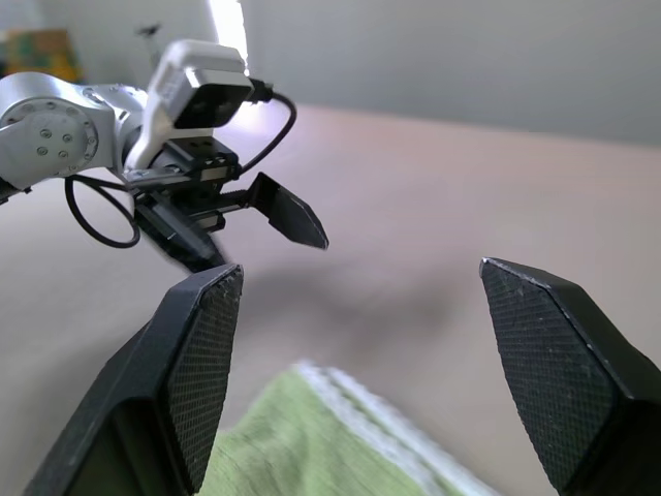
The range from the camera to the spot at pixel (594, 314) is seven centimetres.
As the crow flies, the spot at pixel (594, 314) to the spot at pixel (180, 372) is seven centimetres.
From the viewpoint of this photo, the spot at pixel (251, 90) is twenty-five centimetres away.
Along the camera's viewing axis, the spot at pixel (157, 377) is six centimetres out.
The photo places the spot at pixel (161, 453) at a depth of six centimetres.
